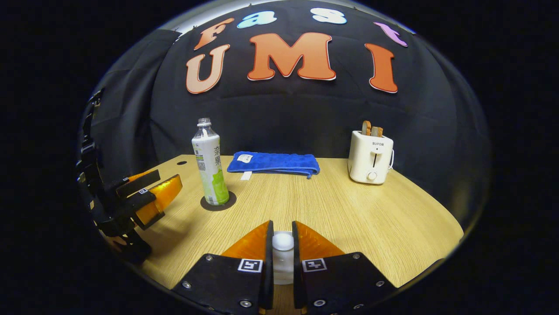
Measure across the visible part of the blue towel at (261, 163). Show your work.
Real span ≈ 36.5 cm
Edge pixels: (230, 162), (319, 167)
Span in pixels = √((319 - 230)² + (167 - 162)²) = 89 px
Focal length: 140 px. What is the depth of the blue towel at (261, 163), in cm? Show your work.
Distance from the camera = focal length × real span / span in pixels = 140 × 36.5 / 89 = 57.4 cm
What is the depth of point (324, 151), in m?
0.647
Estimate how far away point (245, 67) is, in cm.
50.1
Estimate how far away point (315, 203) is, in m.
0.328
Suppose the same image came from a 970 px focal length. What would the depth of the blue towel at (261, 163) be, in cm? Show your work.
Distance from the camera = focal length × real span / span in pixels = 970 × 36.5 / 89 = 397.8 cm
